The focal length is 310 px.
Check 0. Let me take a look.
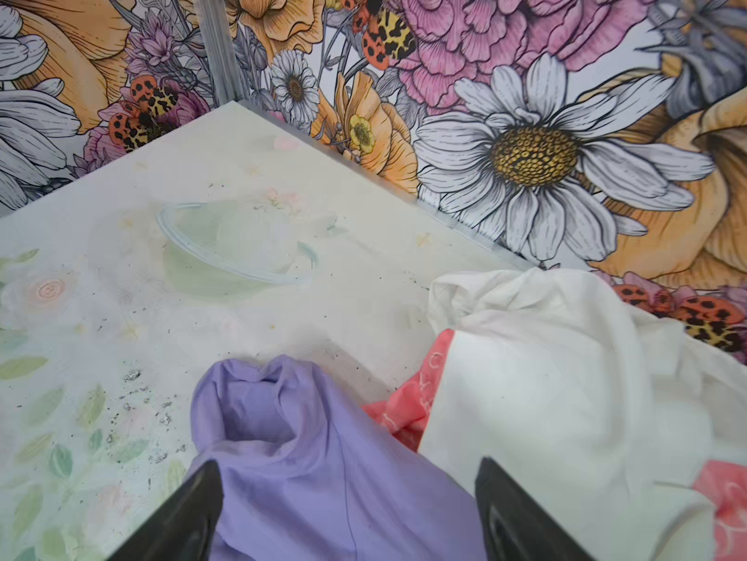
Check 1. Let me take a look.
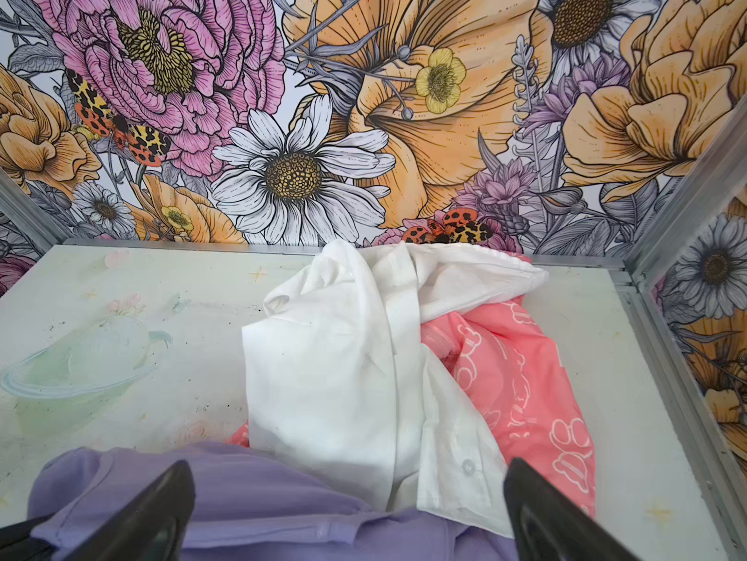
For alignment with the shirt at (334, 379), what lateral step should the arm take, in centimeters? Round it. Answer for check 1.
1 left
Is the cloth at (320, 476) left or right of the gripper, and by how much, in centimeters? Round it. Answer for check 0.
2 left
